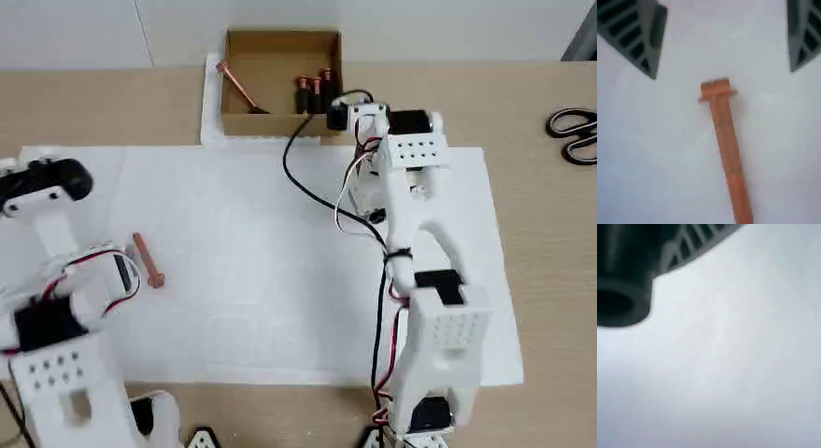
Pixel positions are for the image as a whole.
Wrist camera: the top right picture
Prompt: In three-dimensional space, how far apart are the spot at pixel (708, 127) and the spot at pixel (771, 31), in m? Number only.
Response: 0.124

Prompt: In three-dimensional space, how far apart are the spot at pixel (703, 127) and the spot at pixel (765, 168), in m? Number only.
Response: 0.082

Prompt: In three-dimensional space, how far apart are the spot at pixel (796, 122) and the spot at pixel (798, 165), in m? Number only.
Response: 0.047

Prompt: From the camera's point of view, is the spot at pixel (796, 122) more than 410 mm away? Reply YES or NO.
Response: NO.

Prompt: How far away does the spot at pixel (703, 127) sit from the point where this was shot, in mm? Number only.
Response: 229

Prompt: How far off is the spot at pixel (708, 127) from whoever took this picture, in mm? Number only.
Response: 230

